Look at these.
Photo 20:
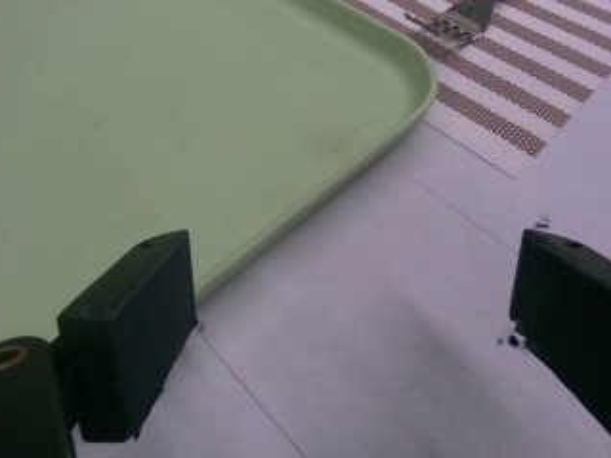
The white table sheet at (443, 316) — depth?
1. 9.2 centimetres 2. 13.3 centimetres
2
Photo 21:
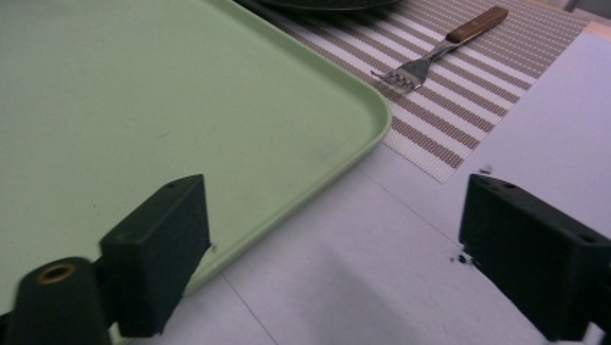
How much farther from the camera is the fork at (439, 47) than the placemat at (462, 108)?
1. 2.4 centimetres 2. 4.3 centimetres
2
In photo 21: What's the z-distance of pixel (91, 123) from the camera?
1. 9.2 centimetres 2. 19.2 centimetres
2
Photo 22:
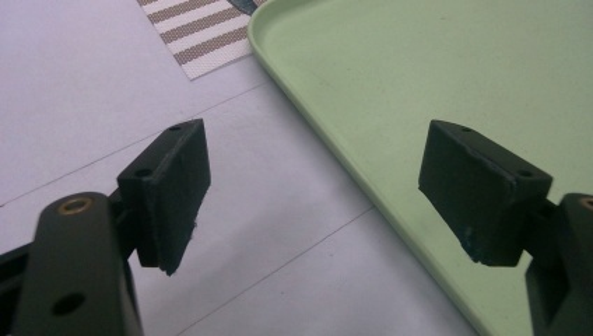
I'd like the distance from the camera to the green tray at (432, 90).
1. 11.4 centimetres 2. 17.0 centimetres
2
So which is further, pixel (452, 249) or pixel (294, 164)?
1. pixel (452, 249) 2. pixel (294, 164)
2
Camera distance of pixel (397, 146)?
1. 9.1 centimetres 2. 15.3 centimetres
2
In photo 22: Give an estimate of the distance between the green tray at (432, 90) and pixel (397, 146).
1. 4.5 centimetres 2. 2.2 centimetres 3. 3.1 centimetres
1
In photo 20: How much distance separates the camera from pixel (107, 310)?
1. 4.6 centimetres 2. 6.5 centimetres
2
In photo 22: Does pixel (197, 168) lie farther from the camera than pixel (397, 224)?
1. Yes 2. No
2
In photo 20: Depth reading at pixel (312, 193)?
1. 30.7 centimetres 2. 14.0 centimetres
2
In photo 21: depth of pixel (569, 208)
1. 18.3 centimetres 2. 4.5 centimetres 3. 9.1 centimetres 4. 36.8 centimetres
1
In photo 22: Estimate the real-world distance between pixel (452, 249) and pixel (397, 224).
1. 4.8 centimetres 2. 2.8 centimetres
2
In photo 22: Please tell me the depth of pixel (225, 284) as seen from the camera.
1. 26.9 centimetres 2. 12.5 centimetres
2
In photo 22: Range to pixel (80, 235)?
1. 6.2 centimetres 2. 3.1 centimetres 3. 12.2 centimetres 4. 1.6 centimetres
1
